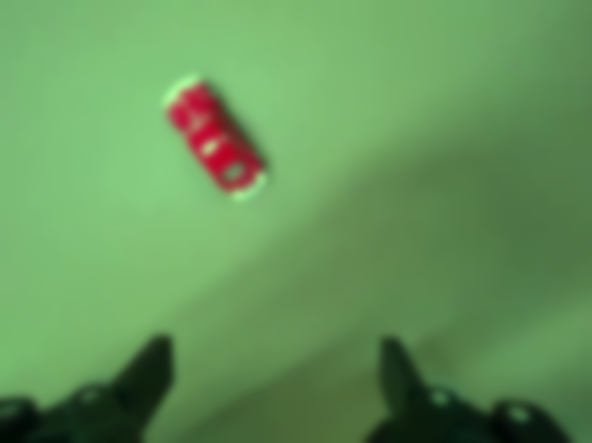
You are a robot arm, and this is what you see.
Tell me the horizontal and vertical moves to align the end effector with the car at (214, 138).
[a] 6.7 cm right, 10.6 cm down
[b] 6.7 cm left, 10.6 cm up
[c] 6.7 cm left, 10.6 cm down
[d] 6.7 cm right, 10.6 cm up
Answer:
b
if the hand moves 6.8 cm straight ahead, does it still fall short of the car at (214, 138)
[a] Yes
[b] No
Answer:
a
